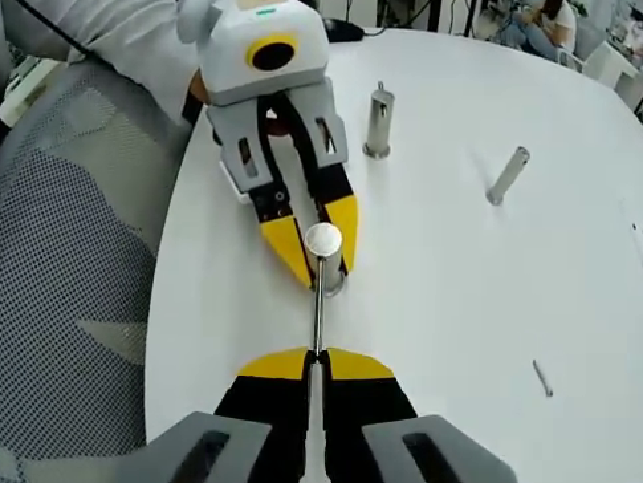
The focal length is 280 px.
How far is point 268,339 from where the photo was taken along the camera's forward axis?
179 mm

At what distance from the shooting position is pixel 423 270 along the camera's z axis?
0.199m

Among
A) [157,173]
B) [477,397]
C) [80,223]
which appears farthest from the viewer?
[157,173]

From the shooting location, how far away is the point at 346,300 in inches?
7.52

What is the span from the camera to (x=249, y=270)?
8.01 inches

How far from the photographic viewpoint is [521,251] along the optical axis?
20.1 centimetres

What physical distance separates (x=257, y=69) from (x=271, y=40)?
0.85 inches

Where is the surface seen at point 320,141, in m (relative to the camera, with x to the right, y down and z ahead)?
(0.000, -0.063, 0.168)

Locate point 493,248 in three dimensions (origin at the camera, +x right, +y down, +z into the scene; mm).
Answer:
(145, 8, 204)

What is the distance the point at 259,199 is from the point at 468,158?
0.712ft

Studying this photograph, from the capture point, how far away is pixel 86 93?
0.167 metres

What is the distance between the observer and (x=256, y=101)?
16.0cm

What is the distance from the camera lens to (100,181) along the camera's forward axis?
19.4 cm

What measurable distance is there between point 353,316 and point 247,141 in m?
0.134

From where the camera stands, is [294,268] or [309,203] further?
[309,203]

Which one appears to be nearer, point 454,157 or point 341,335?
point 341,335

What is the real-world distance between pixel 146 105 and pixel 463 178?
0.342m
